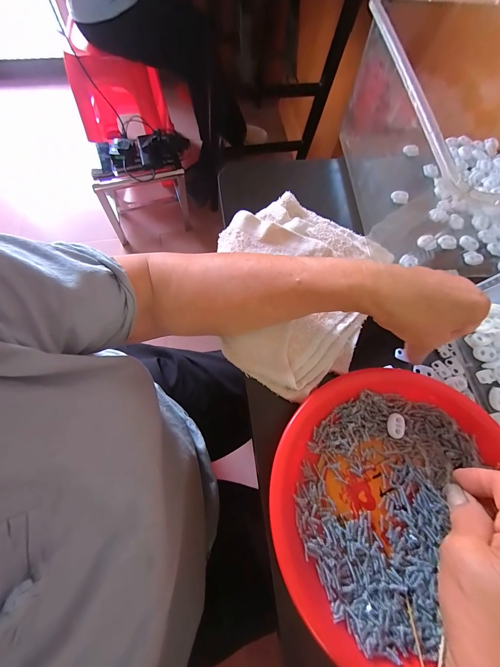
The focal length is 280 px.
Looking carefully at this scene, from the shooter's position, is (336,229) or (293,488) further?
(336,229)

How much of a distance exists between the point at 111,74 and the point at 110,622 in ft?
4.359

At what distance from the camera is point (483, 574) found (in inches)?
6.74

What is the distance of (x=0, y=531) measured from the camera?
0.481 ft

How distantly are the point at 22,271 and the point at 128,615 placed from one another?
236 mm

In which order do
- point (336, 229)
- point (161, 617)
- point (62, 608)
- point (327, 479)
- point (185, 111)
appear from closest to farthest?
point (62, 608), point (161, 617), point (327, 479), point (336, 229), point (185, 111)

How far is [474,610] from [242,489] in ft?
1.472

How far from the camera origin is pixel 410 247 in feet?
1.206

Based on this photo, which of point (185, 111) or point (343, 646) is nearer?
point (343, 646)

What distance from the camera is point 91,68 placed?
2.777 ft

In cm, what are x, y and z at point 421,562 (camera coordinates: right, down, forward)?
(13.7, 18.4, 25.5)

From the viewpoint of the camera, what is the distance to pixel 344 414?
287 millimetres

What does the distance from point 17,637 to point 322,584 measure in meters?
0.205

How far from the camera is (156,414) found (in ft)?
0.974

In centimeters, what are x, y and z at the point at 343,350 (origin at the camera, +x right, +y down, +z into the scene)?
(9.6, 1.5, 30.8)

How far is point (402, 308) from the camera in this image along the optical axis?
235 mm

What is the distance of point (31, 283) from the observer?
175 millimetres

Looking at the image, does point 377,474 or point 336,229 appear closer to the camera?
point 377,474

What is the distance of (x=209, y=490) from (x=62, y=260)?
0.327m

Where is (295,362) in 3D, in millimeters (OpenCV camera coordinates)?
(44, 26, 291)

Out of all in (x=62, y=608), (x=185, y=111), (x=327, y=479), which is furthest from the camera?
(x=185, y=111)

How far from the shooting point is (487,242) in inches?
14.89

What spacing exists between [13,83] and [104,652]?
7.591ft
